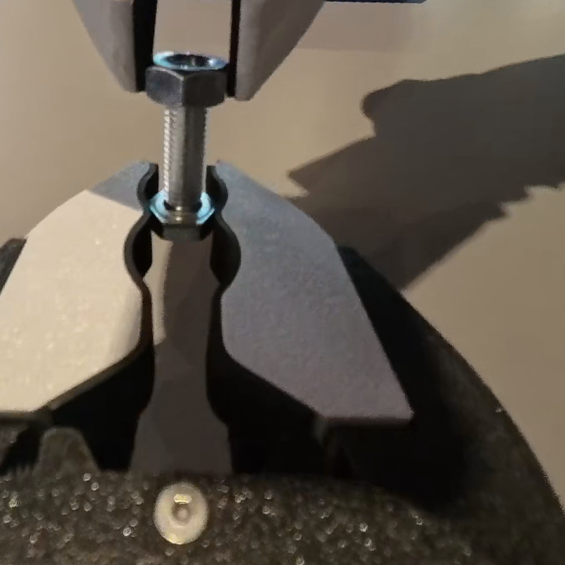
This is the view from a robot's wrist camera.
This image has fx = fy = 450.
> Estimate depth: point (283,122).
315mm
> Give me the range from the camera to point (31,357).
66mm
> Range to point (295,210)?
107mm
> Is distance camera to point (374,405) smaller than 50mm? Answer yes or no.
No
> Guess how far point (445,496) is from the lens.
66mm
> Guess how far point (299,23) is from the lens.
83mm
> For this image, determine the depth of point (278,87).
338mm
